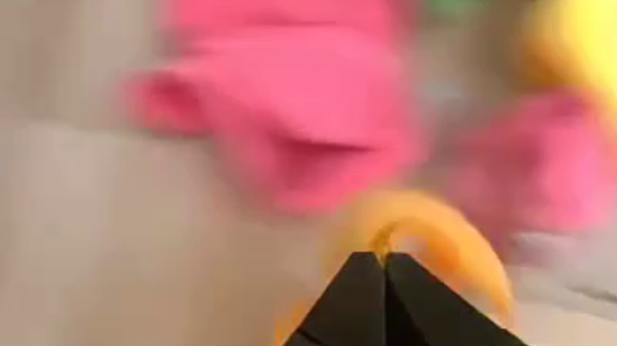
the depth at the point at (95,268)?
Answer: Looks like 32.1 cm.
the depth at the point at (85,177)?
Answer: Looks like 32.5 cm.
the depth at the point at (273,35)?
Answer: Looks like 33.0 cm.
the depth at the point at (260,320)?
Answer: Looks like 34.4 cm.
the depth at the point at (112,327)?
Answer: Looks like 31.9 cm.
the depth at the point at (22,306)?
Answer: Looks like 30.7 cm.
